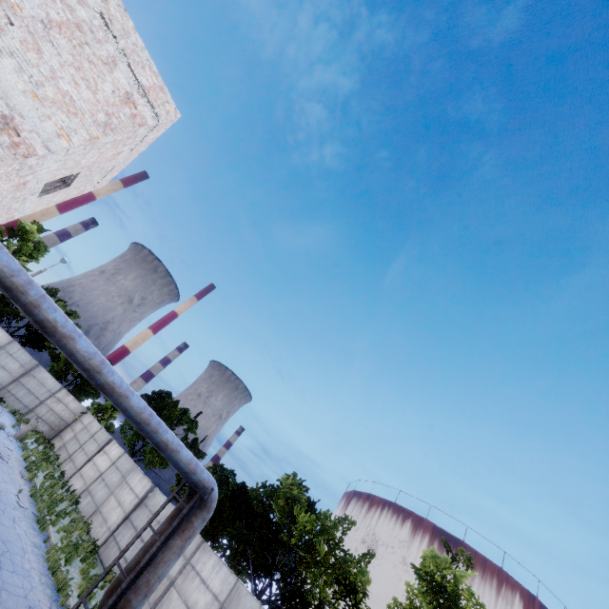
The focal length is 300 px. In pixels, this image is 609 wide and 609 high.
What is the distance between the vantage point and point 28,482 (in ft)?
53.9

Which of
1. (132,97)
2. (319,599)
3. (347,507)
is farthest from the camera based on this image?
(347,507)

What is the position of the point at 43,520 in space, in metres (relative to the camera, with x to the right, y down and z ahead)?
(-11.63, 9.60, 13.56)

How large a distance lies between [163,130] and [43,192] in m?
6.42

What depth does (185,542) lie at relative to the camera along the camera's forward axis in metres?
9.45

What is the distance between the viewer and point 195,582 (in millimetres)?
12922

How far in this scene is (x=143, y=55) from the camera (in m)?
10.3

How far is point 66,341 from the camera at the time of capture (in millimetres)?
7203

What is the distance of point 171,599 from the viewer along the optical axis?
1277 cm

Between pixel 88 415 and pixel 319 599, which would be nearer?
pixel 319 599

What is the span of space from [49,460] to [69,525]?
9704 millimetres

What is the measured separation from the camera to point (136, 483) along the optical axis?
18.9 m

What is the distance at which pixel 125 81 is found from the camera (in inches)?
390

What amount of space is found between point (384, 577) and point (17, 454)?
69.3 metres

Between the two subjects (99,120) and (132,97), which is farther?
(132,97)

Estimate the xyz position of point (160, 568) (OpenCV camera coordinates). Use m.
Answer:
(-4.25, 7.78, 8.97)

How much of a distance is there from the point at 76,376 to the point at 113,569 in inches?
1024

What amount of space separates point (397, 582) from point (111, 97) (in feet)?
266

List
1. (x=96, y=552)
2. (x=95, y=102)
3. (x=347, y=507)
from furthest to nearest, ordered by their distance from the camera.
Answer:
(x=347, y=507) → (x=96, y=552) → (x=95, y=102)

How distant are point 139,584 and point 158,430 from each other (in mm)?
4422

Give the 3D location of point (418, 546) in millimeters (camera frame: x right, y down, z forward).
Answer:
(23141, 49285, 61969)

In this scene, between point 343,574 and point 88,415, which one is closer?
point 343,574

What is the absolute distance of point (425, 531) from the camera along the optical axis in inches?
2507
